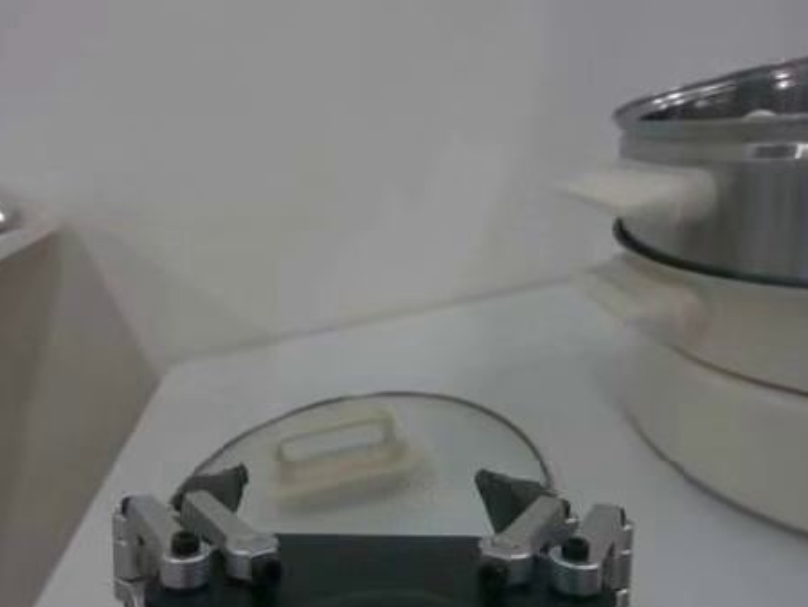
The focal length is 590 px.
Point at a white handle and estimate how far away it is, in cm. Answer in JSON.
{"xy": [645, 191], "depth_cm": 28.3}
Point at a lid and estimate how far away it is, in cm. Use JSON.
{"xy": [364, 463], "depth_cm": 40.0}
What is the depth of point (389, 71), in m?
0.610
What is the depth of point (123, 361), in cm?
73.2
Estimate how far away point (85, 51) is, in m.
0.595
